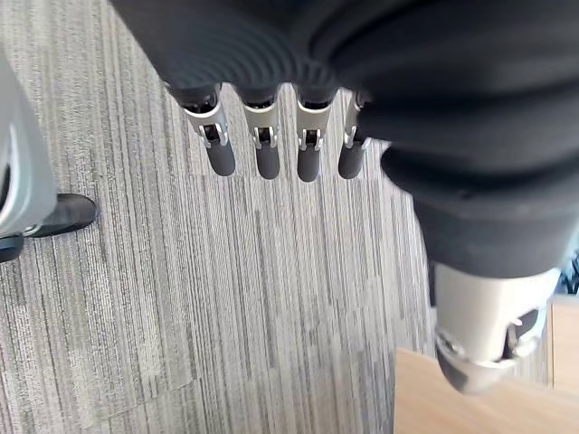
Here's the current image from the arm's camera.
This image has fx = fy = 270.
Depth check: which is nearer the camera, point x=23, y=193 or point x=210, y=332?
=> Point x=23, y=193.
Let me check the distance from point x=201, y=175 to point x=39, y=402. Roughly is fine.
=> Approximately 20 inches.
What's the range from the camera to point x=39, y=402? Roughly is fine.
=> Approximately 18 inches.
